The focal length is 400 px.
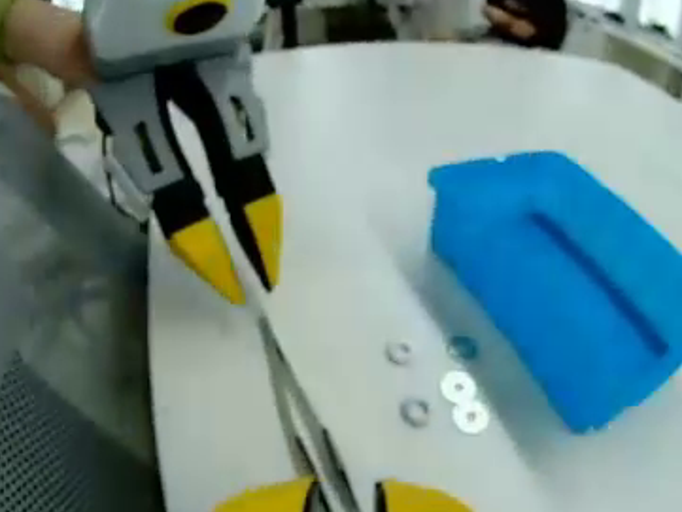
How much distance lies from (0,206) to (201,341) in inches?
5.55

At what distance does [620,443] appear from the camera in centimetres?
15.0

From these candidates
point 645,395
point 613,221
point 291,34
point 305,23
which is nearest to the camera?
point 645,395

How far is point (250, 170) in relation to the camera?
189mm

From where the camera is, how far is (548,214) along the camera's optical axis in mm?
267

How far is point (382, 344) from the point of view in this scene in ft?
0.654

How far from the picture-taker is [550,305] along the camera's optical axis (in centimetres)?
15.7

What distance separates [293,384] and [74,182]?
0.188 meters

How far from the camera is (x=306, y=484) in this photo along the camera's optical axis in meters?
0.094

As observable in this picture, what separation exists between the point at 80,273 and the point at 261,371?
12.8 centimetres

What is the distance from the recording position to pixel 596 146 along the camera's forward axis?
0.394 meters

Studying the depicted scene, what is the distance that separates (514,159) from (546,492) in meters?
0.201

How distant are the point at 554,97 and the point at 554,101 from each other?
2.1 cm

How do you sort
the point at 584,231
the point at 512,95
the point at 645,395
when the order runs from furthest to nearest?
the point at 512,95 → the point at 584,231 → the point at 645,395

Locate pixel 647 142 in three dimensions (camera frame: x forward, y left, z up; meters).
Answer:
(0.433, -0.435, 0.172)

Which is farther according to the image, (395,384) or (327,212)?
(327,212)

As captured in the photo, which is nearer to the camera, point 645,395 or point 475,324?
point 645,395

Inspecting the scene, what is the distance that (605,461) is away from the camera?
144 millimetres

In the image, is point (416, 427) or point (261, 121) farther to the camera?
point (261, 121)

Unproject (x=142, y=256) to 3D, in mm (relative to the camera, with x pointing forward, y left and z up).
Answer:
(261, 142, 2)

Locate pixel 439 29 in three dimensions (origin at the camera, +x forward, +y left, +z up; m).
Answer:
(1.858, -0.521, 1.228)

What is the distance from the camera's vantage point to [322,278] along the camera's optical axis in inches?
9.17

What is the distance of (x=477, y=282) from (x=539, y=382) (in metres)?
0.065
